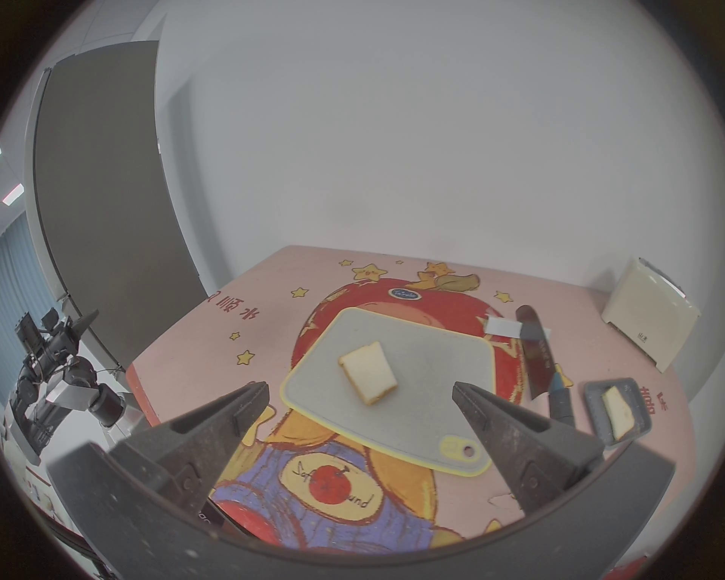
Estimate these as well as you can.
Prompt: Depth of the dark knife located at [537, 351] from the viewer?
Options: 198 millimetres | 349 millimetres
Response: 198 millimetres

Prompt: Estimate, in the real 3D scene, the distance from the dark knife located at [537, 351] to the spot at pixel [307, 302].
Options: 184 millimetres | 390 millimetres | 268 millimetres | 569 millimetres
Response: 390 millimetres

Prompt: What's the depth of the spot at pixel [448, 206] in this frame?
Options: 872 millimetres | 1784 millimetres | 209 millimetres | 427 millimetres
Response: 427 millimetres

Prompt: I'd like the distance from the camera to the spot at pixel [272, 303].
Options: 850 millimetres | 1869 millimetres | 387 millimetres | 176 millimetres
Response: 387 millimetres

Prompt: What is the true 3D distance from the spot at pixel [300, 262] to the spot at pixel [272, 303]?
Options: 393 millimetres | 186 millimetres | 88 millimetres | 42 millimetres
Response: 186 millimetres

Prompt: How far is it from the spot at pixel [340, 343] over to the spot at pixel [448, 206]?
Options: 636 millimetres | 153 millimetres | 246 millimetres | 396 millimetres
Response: 396 millimetres

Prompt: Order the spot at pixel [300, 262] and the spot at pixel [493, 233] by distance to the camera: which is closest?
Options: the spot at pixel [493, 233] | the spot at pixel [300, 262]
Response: the spot at pixel [493, 233]

